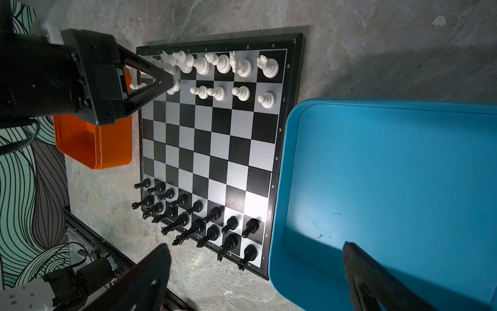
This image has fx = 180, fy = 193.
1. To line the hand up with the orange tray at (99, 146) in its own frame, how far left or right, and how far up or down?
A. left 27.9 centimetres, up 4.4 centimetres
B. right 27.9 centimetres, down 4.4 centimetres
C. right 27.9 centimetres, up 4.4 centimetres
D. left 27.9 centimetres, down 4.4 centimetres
D
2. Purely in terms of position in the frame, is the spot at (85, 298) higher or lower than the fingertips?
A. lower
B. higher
A
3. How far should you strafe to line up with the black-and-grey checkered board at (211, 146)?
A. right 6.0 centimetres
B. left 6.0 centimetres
B
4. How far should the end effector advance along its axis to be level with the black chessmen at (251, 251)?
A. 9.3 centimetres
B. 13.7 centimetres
A
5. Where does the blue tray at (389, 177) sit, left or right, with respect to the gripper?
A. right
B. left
A
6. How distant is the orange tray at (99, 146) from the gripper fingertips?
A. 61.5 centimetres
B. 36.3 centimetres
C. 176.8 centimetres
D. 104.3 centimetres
B
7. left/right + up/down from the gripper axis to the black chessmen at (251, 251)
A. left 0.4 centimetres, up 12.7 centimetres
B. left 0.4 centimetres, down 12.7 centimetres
B
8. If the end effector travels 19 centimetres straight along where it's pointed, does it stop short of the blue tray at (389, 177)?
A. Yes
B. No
B
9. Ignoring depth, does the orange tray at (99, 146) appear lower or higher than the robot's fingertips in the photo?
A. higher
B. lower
A
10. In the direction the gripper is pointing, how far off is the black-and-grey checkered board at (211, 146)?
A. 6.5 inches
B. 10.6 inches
A
